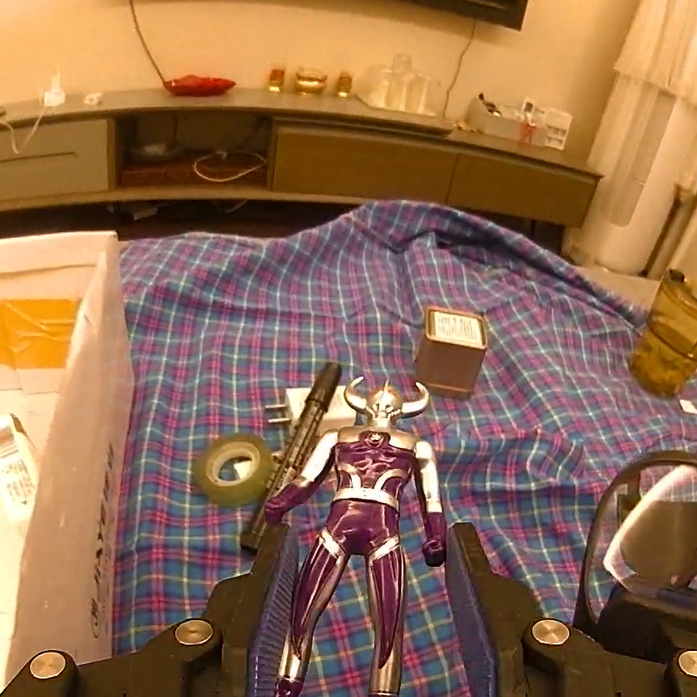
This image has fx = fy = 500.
Estimate the brown tin at (449, 352)'s real width, not how big it looks in the image.
A) 1.1 inches
B) 0.6 inches
C) 2.0 inches
-> C
depth check: the white plug at (297, 407) vs the amber jar at (673, 346), which is farther
A) the white plug
B) the amber jar
-> B
Estimate, in the real 3D scene, the distance from the green tape roll at (233, 469) to the white plug at (297, 407).
A) 2.3 inches
B) 3.5 inches
-> A
Figure out whether the plaid cloth at (535, 439) or the white box at (83, 455) is nearer the camera.
A) the plaid cloth
B) the white box
-> B
